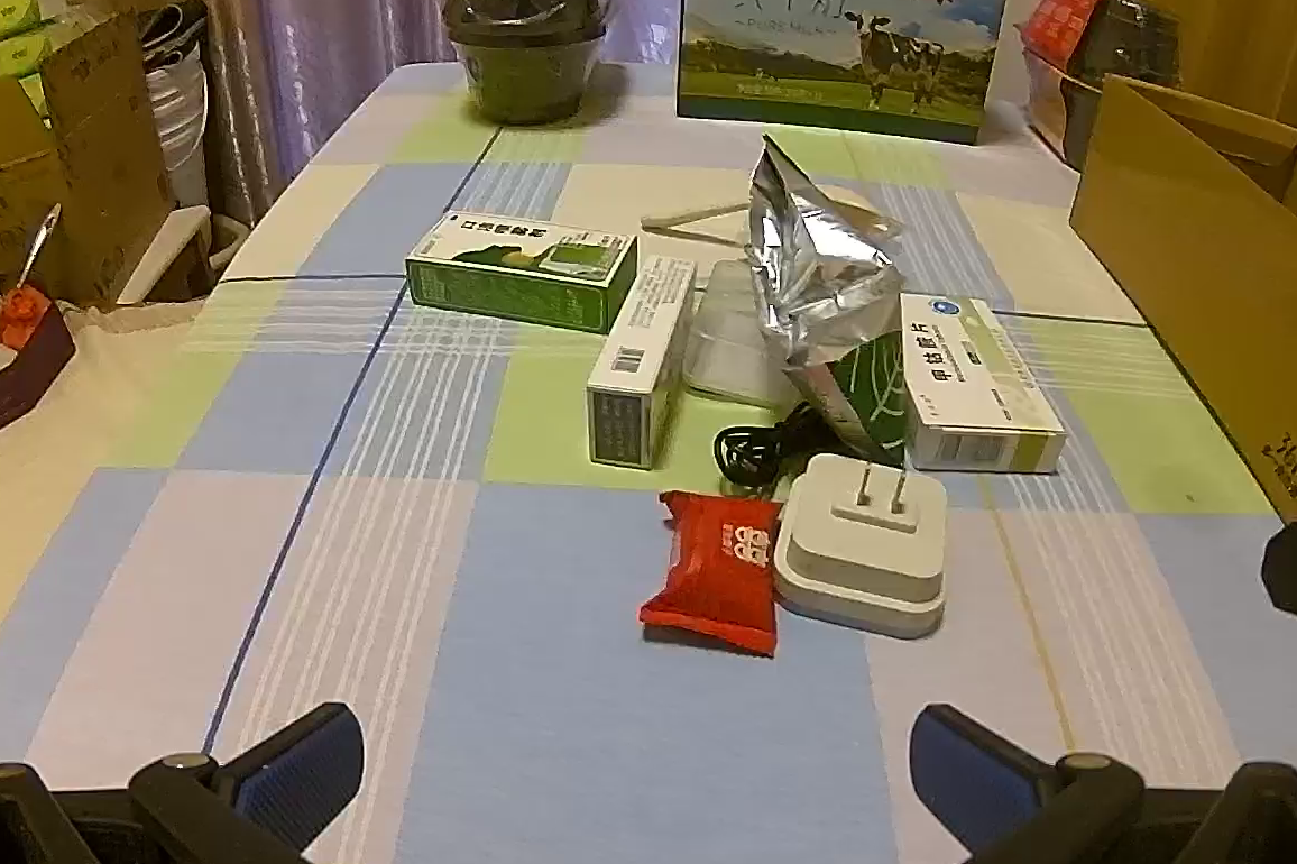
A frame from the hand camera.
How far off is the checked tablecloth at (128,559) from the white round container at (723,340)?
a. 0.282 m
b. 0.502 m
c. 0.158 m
a

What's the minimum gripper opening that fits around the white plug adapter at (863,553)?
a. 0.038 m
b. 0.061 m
b

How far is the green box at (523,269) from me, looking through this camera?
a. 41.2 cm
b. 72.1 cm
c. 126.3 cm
a

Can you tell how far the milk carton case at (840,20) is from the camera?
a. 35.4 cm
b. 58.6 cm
b

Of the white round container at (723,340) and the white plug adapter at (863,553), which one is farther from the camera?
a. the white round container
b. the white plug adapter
a

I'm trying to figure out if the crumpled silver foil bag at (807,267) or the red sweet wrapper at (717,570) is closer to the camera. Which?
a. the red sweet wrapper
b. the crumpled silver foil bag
a

